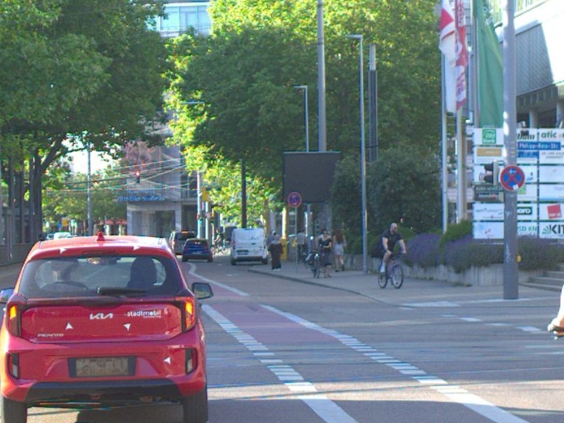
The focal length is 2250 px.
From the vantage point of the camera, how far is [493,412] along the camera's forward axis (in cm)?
1791

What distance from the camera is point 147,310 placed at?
16551mm

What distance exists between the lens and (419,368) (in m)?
23.1

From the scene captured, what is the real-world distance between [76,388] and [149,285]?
3.05ft

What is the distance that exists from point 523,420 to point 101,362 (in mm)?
3276

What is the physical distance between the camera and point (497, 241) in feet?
195

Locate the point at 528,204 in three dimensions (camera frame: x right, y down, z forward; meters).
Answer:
(5.63, -0.17, 51.77)

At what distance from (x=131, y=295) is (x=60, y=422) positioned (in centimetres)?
126

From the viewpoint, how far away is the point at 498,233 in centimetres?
5980

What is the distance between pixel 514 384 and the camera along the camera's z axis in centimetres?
2090

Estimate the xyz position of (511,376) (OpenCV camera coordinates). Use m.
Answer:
(2.20, 1.58, 21.79)

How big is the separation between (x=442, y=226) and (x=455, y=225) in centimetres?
329

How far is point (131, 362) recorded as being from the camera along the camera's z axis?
16.5 meters

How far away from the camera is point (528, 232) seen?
51.7 m

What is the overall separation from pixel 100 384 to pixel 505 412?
3.45 m

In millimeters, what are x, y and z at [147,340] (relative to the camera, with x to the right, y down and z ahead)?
(-988, 940, 16498)

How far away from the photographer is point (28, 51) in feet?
186
